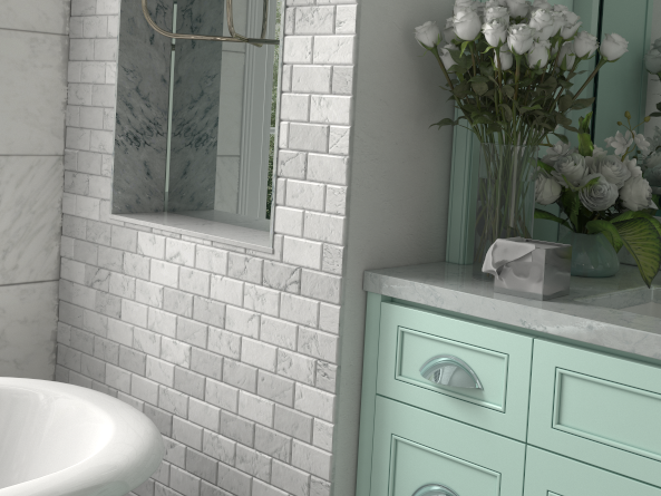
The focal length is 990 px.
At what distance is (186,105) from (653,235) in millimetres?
1379

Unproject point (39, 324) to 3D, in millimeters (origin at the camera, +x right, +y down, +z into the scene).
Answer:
(-886, 232, 3055)

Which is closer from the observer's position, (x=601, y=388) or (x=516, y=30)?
(x=601, y=388)

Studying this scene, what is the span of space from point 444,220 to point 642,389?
0.77 meters

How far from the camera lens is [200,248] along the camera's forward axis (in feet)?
8.42

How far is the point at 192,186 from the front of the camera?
9.44 ft

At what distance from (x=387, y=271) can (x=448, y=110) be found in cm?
44

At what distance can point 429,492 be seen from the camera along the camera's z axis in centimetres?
215

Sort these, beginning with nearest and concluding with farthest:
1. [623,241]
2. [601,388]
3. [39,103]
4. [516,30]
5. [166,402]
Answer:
[601,388]
[516,30]
[623,241]
[166,402]
[39,103]

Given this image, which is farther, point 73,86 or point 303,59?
point 73,86

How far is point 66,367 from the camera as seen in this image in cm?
308

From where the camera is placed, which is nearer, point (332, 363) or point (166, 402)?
point (332, 363)

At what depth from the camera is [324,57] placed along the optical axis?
2.20m

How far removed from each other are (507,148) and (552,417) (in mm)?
582

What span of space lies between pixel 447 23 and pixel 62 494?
1.28m

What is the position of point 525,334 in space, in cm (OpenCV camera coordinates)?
(39, 17, 198)

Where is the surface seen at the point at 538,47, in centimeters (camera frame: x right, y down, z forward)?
(44, -42, 204)

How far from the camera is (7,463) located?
251 cm

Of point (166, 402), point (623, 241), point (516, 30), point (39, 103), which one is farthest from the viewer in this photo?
point (39, 103)

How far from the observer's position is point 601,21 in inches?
101

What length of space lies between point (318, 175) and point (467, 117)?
1.19 ft

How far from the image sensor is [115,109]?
2806mm

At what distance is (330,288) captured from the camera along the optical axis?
2.23m
